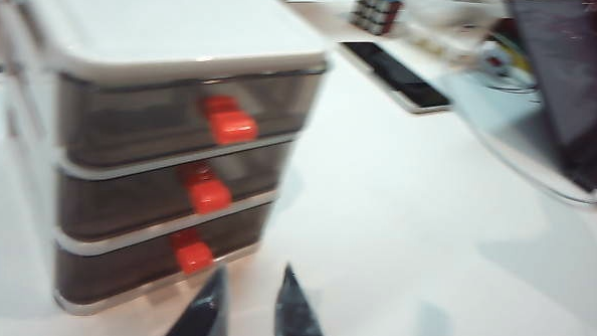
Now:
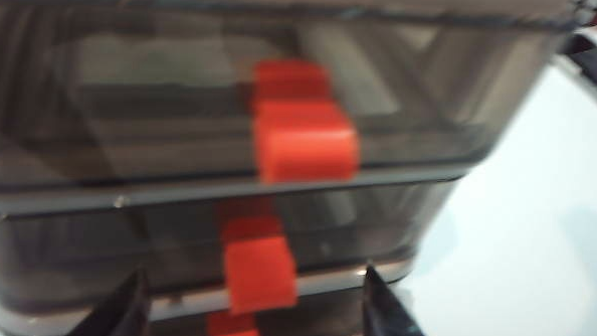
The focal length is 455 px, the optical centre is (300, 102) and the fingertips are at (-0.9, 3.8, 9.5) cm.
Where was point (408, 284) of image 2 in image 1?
[278, 208]
